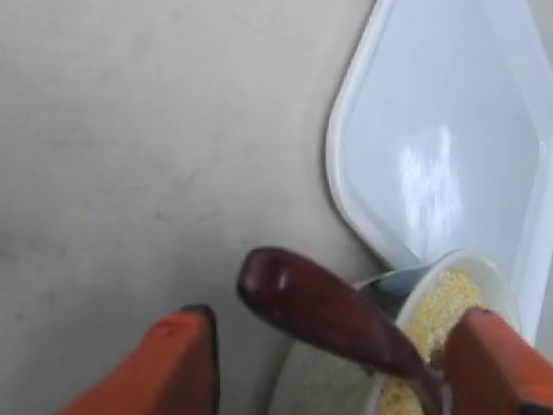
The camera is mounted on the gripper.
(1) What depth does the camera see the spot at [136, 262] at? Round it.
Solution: About 7 inches.
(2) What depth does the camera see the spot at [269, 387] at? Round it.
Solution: About 9 inches.
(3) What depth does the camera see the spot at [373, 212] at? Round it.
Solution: About 10 inches.
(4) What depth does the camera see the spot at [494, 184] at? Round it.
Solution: About 14 inches.
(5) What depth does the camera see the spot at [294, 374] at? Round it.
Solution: About 8 inches.
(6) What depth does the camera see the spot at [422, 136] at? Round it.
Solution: About 11 inches.
